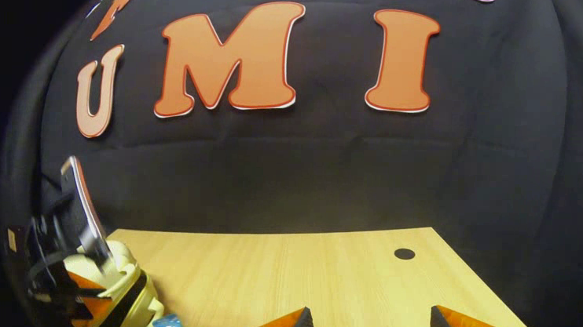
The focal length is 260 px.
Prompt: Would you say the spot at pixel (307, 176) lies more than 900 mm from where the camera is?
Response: No.

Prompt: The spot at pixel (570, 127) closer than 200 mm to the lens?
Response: No.

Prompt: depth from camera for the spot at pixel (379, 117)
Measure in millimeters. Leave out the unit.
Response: 559

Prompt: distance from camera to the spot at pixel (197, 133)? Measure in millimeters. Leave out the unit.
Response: 597

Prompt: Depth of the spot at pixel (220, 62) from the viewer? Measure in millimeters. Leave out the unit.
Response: 534

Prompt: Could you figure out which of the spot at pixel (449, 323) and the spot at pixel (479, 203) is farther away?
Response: spot at pixel (479, 203)

